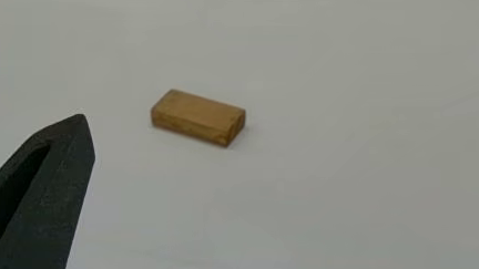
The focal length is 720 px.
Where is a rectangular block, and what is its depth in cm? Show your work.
Pixel: (187, 114)
Edges: (155, 104), (241, 129)
Size in pixels = √((241 − 155)² + (129 − 104)²) = 90 px
Real size ≈ 6.2 cm
Depth = focal length × real size / size in pixels = 720 × 6.2 / 90 = 49.6 cm
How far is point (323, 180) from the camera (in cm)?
45.1
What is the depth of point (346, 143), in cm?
48.2
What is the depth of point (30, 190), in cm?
10.1
